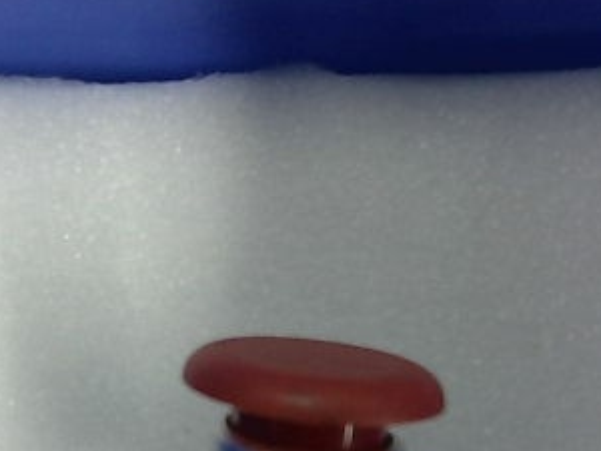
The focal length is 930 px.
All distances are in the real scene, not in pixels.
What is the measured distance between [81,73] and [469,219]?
0.272ft

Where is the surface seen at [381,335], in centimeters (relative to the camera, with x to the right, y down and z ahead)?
(1.6, 2.2, 18.8)

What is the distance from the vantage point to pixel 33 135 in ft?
0.602

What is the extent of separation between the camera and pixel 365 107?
0.187 meters

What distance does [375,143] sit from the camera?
18.7 cm

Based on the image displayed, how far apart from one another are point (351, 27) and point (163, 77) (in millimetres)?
39

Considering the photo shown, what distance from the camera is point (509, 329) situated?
7.42 inches

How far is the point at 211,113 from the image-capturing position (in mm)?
185

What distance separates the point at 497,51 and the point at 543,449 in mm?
79

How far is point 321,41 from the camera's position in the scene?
0.598ft

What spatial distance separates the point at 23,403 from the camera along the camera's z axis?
18.4cm

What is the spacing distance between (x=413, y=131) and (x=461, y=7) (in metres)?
0.025

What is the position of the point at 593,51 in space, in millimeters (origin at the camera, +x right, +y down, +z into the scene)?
(56, -33, 189)

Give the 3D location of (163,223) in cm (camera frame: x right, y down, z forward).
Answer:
(-2.8, 0.0, 18.5)

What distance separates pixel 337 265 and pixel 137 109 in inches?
1.99

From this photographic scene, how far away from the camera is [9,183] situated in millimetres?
183

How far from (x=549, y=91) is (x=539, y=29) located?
0.012m

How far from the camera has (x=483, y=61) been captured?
0.189m
